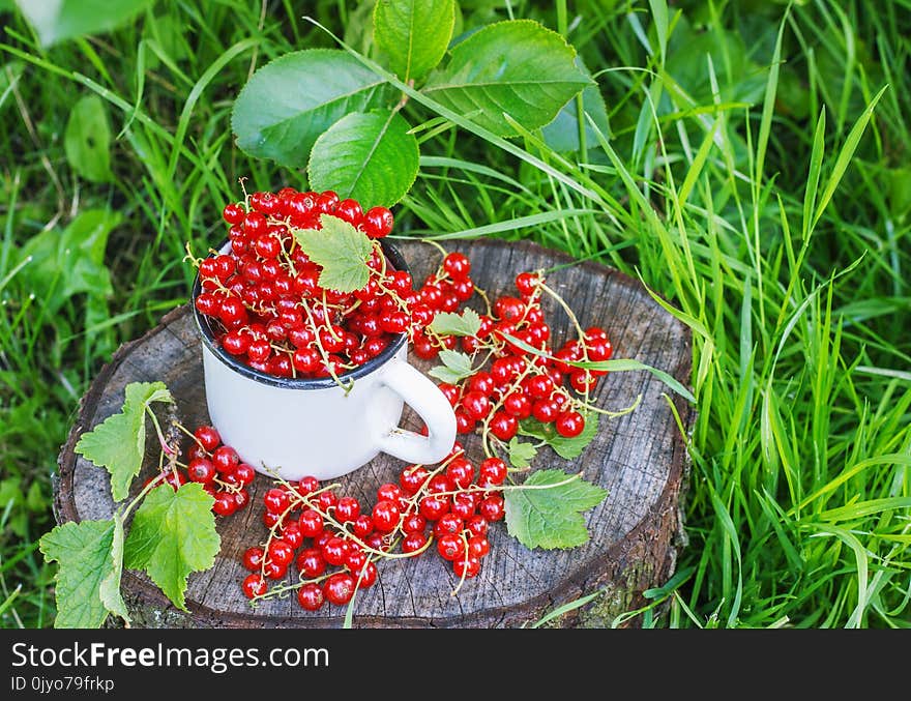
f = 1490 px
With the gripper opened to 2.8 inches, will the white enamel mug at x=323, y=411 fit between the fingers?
no

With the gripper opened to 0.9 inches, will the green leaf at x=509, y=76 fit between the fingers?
no

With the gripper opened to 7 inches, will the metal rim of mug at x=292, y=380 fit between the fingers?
yes

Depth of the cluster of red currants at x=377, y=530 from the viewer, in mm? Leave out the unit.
630

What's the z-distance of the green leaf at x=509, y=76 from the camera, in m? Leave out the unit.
0.685

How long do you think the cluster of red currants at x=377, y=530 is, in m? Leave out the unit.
0.112

